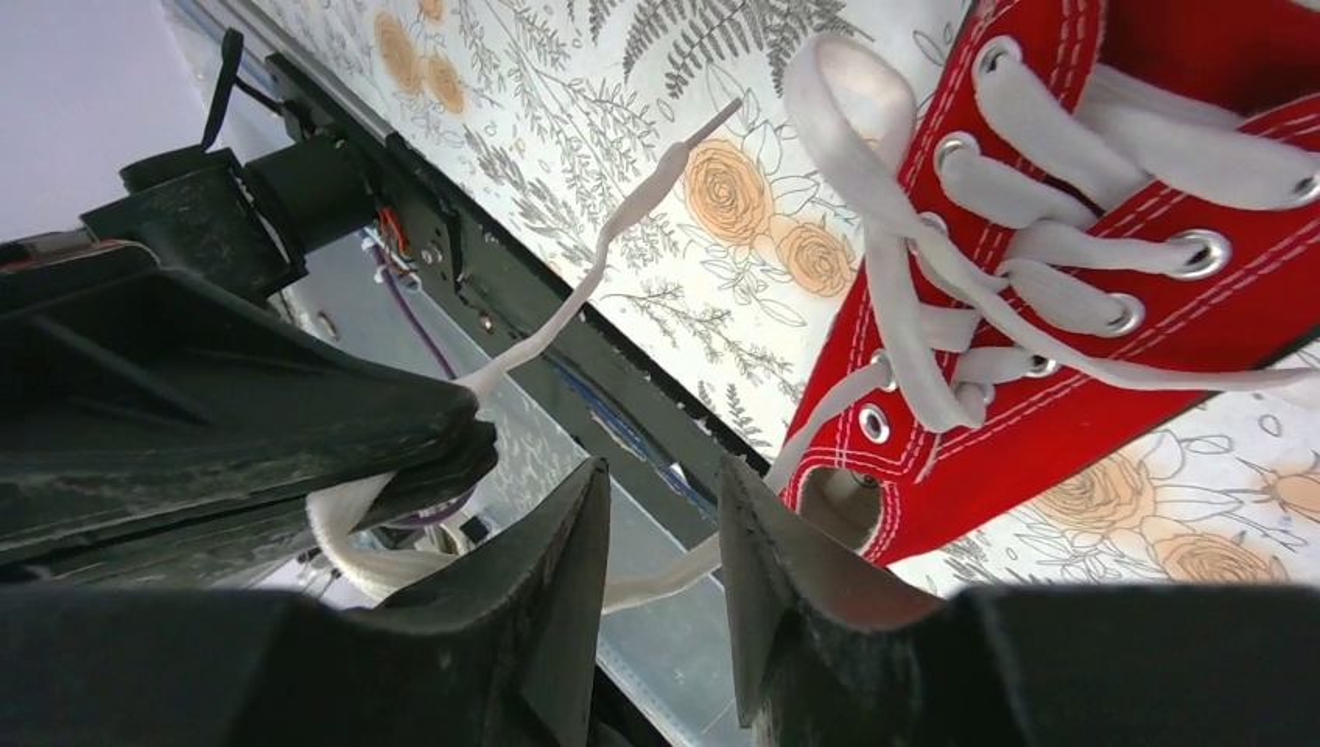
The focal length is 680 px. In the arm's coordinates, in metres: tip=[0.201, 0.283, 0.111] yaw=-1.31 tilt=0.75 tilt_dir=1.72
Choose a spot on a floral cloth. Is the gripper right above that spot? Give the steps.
Floral cloth: pixel (542, 94)
Where the gripper would land: (903, 255)
Offset right in the image ≈ -0.167 m
Offset up in the image ≈ 0.004 m
Image right, in the arm's axes = (cos(yaw), sin(yaw)) = (cos(-1.31), sin(-1.31)) = (0.258, -0.966)
Image up, in the arm's axes = (-sin(yaw), cos(yaw)) = (0.966, 0.258)
Move = offset right · image right + offset up · image up = -0.167 · (0.258, -0.966) + 0.004 · (0.966, 0.258) = (-0.039, 0.162) m
Target = tip + move = (0.201, 0.283) + (-0.039, 0.162) = (0.162, 0.445) m
Distance to move = √((-0.039)² + 0.162²) = 0.167 m
Lined up (within 0.02 m)? 0.167 ≥ 0.02, so no
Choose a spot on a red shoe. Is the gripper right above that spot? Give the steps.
Red shoe: pixel (1143, 252)
Where the gripper would land: (903, 255)
Offset right in the image ≈ 0.058 m
Offset up in the image ≈ 0.053 m
Image right, in the arm's axes = (cos(yaw), sin(yaw)) = (cos(-1.31), sin(-1.31)) = (0.258, -0.966)
Image up, in the arm's axes = (-sin(yaw), cos(yaw)) = (0.966, 0.258)
Move = offset right · image right + offset up · image up = 0.058 · (0.258, -0.966) + 0.053 · (0.966, 0.258) = (0.066, -0.042) m
Target = tip + move = (0.201, 0.283) + (0.066, -0.042) = (0.267, 0.241) m
Distance to move = √(0.066² + (-0.042)²) = 0.078 m
Lined up (within 0.02 m)? 0.078 ≥ 0.02, so no
